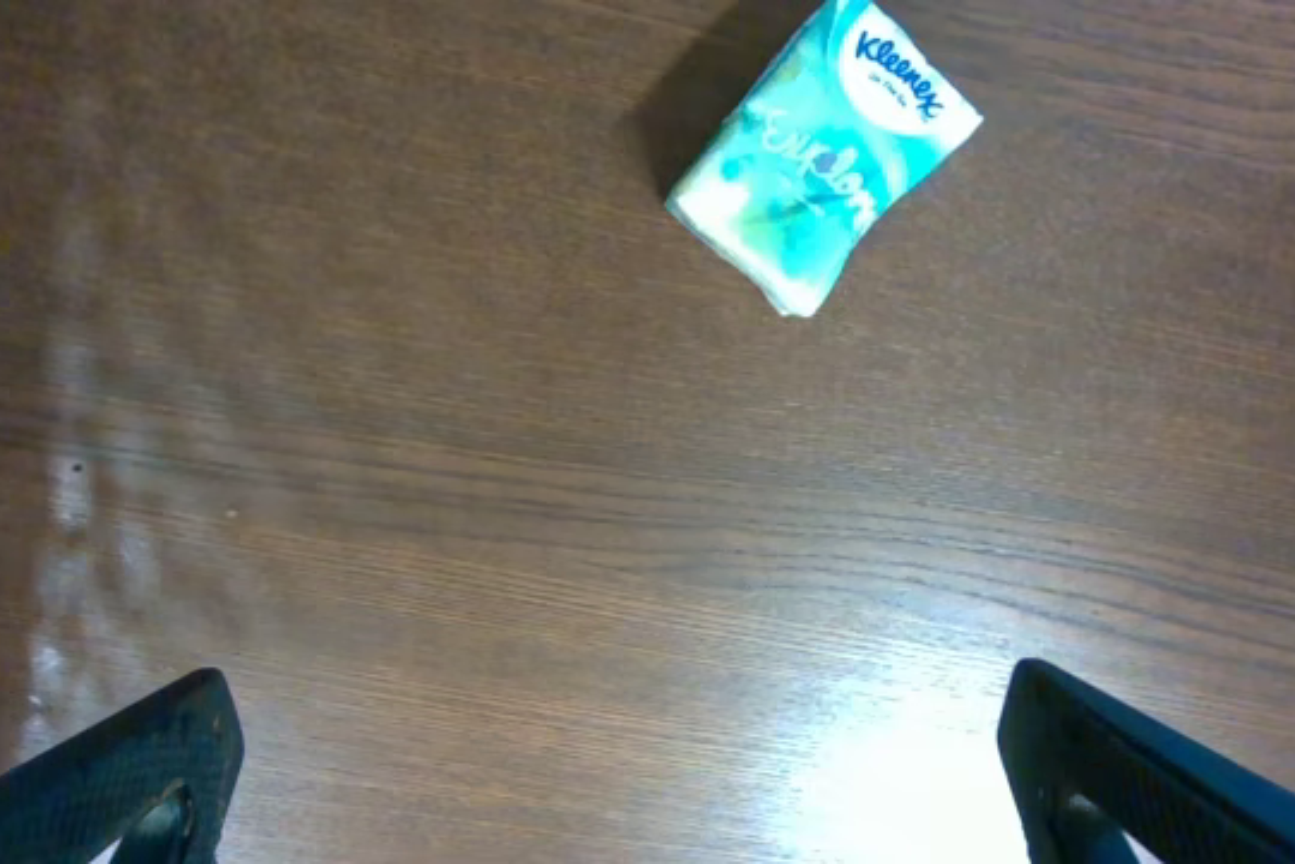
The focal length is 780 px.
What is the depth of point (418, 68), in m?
0.229
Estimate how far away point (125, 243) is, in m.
0.238
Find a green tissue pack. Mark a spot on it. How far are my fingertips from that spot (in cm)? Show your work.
Where the fingertips would meet: pixel (618, 709), depth ≈ 9.5 cm
Green tissue pack: pixel (821, 147), depth ≈ 21.1 cm
Forward = object depth - fingertip depth = 21.1 - 9.5 = 11.6 cm
Right of the fingertips ≈ 5.4 cm
Down from the fingertips ≈ -11.1 cm
Distance = √(forward² + right² + down²) = √(11.6² + 5.4² + (-11.1)²) = 16.9 cm
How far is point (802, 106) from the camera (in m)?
0.210
